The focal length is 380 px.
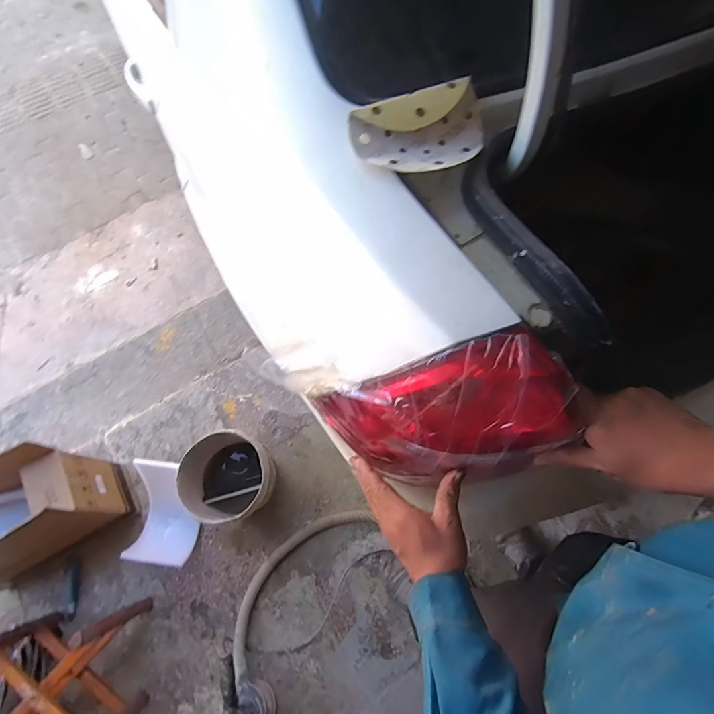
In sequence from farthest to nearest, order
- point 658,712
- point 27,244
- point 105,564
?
point 27,244 → point 105,564 → point 658,712

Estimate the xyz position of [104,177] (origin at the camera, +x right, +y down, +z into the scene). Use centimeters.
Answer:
(-149.0, -105.9, 222.7)

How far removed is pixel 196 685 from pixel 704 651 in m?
1.418

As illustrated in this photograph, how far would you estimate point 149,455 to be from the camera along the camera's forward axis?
1367 millimetres

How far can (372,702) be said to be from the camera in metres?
1.119

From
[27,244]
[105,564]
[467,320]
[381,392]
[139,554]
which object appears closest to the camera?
[467,320]

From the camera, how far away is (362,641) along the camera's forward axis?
1.171 metres

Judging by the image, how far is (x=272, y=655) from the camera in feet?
3.768

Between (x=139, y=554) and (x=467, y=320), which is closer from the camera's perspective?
(x=467, y=320)

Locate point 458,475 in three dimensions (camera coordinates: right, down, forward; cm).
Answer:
(11.5, 13.4, 42.7)

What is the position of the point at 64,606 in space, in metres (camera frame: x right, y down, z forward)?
(-0.931, 0.792, 1.199)

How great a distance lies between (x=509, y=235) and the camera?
380mm

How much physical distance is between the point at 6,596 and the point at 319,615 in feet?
3.327

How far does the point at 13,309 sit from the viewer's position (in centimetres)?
176.1

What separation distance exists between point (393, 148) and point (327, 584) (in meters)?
1.273

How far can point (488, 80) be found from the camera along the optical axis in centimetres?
40.1

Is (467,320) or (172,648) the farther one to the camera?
(172,648)

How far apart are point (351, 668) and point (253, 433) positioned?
31.17 inches

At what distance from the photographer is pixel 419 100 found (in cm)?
38.4

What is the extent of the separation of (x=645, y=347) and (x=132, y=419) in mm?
1599

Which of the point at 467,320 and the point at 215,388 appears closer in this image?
the point at 467,320

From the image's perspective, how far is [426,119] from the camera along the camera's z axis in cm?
38.7

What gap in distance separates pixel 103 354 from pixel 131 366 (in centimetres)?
16.3
